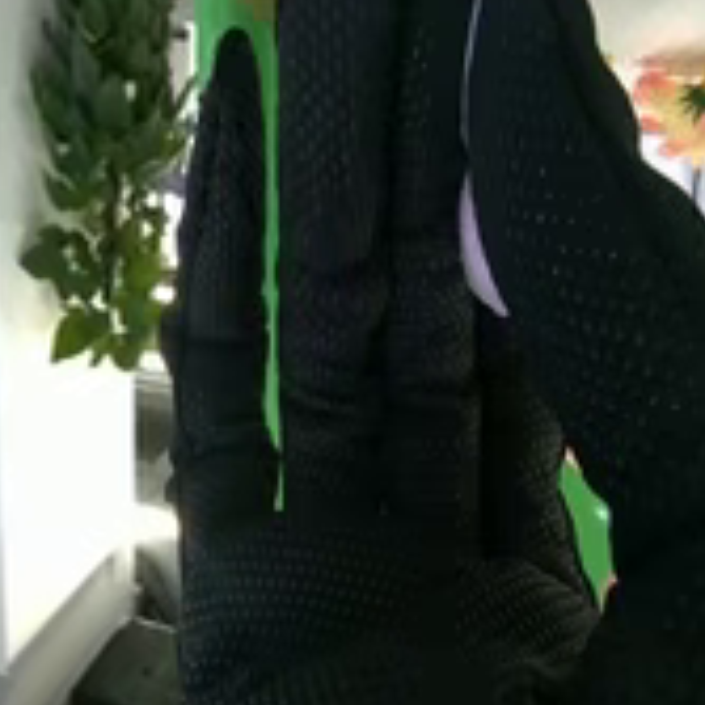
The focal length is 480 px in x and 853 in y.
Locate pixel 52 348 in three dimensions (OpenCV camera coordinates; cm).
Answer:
(-165.8, -1.4, 264.7)

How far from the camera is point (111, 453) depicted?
3221mm

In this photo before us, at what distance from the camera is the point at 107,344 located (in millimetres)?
2749

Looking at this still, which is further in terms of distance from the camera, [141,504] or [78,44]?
[141,504]

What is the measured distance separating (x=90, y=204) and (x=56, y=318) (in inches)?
17.59

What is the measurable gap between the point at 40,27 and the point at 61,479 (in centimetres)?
143.8

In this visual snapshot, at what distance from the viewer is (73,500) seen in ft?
9.711

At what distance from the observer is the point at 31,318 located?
2536 mm

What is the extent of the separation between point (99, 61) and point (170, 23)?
1.260ft

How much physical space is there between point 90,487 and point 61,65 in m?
1.489

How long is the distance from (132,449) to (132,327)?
879 mm

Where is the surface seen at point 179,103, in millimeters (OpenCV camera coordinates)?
(-983, -798, 2688)

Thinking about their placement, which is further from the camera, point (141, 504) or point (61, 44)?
point (141, 504)

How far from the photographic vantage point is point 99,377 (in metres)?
3.042

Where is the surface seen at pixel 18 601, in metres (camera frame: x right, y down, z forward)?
(-1.851, 0.777, 2.682)

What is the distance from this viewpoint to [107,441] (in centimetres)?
317.9

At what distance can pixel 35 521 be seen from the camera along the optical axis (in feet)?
8.953

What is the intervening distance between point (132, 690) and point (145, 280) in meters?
1.549

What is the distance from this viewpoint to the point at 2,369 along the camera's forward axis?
242.4 centimetres

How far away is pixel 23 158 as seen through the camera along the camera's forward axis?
2.379 meters
